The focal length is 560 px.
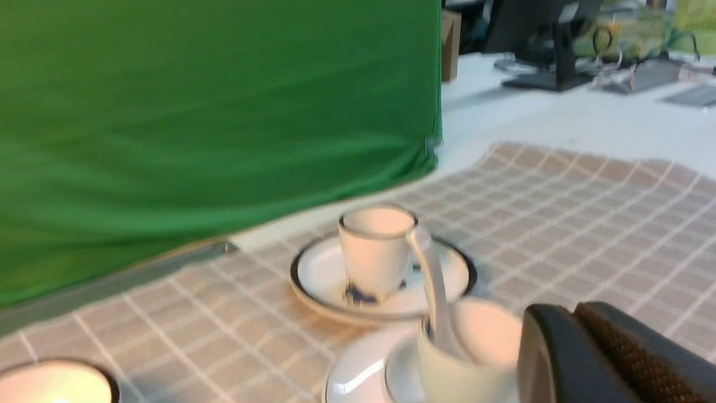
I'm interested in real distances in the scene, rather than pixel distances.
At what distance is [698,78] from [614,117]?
0.576 m

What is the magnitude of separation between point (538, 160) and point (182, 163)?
578 mm

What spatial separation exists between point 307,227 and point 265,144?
4.72 inches

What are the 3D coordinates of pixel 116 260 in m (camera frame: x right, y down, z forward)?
(-0.265, 0.065, 0.618)

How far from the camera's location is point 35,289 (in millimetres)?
568

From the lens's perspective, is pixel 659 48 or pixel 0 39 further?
pixel 659 48

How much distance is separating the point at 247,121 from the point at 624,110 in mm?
982

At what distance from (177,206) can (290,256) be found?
0.471 ft

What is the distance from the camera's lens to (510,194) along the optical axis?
841 mm

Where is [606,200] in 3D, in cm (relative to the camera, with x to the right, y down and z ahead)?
(35.8, -0.2, 82.3)

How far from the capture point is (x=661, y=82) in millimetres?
1587

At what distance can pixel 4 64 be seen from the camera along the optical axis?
1.651 feet

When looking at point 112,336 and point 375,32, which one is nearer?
point 112,336

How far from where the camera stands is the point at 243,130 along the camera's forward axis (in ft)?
2.252

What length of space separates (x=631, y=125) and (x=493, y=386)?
1019mm

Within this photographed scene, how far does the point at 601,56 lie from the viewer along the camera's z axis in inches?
72.17

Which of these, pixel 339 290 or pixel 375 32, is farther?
pixel 375 32

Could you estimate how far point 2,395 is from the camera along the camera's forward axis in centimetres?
37.9

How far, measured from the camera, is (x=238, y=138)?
68.5 centimetres

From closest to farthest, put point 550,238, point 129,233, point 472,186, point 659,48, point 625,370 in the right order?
1. point 625,370
2. point 129,233
3. point 550,238
4. point 472,186
5. point 659,48

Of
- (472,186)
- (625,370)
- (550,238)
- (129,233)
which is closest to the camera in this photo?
(625,370)

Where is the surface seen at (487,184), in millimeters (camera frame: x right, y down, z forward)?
(201, -27, 878)

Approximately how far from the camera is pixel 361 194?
834 millimetres
